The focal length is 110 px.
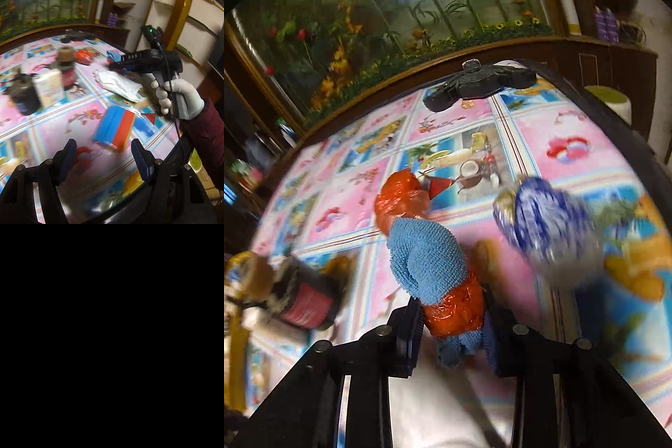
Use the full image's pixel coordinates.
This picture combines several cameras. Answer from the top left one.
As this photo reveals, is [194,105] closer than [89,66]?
Yes

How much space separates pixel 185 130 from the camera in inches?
8.50

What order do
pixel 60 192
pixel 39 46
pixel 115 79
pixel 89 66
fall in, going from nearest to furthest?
pixel 60 192 → pixel 115 79 → pixel 89 66 → pixel 39 46

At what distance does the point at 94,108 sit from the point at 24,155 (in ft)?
0.51

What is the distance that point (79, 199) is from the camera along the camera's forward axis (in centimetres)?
10.2

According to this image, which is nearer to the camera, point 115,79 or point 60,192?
point 60,192

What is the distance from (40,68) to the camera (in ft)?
0.81

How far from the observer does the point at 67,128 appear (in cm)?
16.4

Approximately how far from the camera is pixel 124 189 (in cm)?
12.6

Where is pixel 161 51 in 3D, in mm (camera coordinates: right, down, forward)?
(100, -119, 171)

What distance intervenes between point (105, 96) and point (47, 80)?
12.5 centimetres

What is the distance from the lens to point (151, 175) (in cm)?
6.6

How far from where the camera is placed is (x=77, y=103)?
201mm

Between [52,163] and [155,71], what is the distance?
0.733ft

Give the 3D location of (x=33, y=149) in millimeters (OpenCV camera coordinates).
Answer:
(-122, 59, 125)

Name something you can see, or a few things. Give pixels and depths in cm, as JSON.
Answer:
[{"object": "white cloth", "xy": [119, 84], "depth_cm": 23.4}, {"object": "white carton", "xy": [49, 87], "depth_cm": 15.2}]

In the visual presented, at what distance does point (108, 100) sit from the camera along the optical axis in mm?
225

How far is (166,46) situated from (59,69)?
49.49 inches
